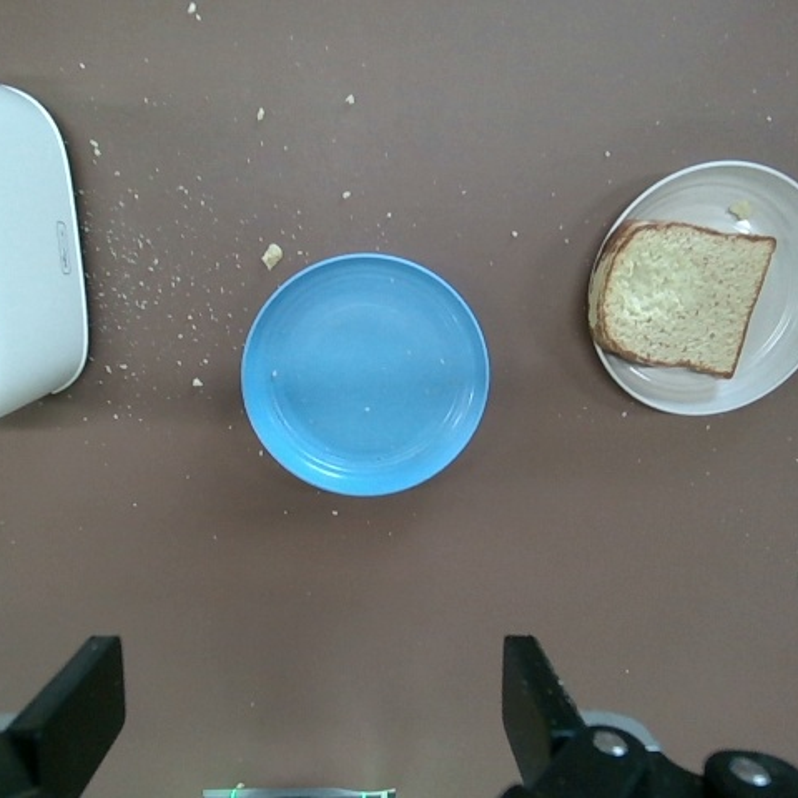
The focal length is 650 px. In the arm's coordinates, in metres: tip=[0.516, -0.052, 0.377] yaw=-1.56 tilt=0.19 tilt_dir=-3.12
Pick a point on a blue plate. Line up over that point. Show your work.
Blue plate: pixel (363, 374)
Where the gripper would land: (341, 353)
Offset right in the image ≈ 0.017 m
Offset up in the image ≈ -0.019 m
Image right, in the arm's axes = (cos(yaw), sin(yaw)) = (cos(-1.56), sin(-1.56)) = (0.011, -1.000)
Image up, in the arm's axes = (-sin(yaw), cos(yaw)) = (1.000, 0.011)
Move = offset right · image right + offset up · image up = 0.017 · (0.011, -1.000) + (-0.019) · (1.000, 0.011) = (-0.019, -0.017) m
New position = tip + move = (0.516, -0.052) + (-0.019, -0.017) = (0.497, -0.069) m
Distance to move = √((-0.019)² + (-0.017)²) = 0.025 m
Lined up to begin with (within 0.02 m)? 0.025 ≥ 0.02, so no
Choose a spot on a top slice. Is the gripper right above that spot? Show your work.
Top slice: pixel (674, 291)
Where the gripper would land: (341, 353)
Offset right in the image ≈ 0.256 m
Offset up in the image ≈ 0.047 m
Image right, in the arm's axes = (cos(yaw), sin(yaw)) = (cos(-1.56), sin(-1.56)) = (0.011, -1.000)
Image up, in the arm's axes = (-sin(yaw), cos(yaw)) = (1.000, 0.011)
Move = offset right · image right + offset up · image up = 0.256 · (0.011, -1.000) + 0.047 · (1.000, 0.011) = (0.050, -0.255) m
New position = tip + move = (0.516, -0.052) + (0.050, -0.255) = (0.566, -0.307) m
Distance to move = √(0.050² + (-0.255)²) = 0.260 m
Lined up (within 0.02 m)? 0.260 ≥ 0.02, so no
